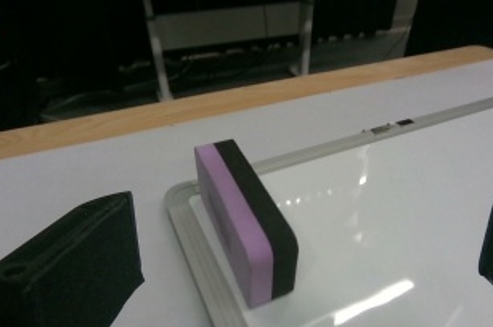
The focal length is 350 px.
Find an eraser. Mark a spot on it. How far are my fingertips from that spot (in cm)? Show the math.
Where the fingertips would meet: pixel (306, 215), depth: about 11.4 cm
Eraser: pixel (254, 230), depth: about 18.2 cm
Forward = object depth - fingertip depth = 18.2 - 11.4 = 6.8 cm
Right of the fingertips: about -2.1 cm
Down from the fingertips: about 1.2 cm
Straight-line distance = sqrt(forward^2 + right^2 + down^2) = sqrt(6.8^2 + (-2.1)^2 + 1.2^2) = 7.2 cm
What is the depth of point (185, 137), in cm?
35.3
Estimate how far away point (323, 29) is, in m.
2.41
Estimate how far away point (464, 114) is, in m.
0.38
